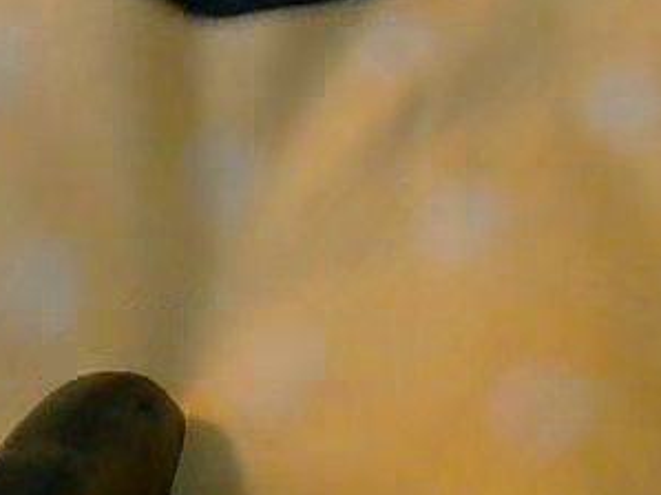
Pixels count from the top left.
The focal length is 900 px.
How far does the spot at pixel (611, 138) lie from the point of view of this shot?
about 11 cm
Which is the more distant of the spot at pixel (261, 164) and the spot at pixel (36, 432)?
the spot at pixel (261, 164)
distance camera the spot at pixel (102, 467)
about 8 cm
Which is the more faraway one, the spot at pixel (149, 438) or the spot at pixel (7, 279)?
the spot at pixel (7, 279)
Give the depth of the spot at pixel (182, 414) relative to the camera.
about 10 cm
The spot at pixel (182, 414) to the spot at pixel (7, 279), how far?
about 3 cm
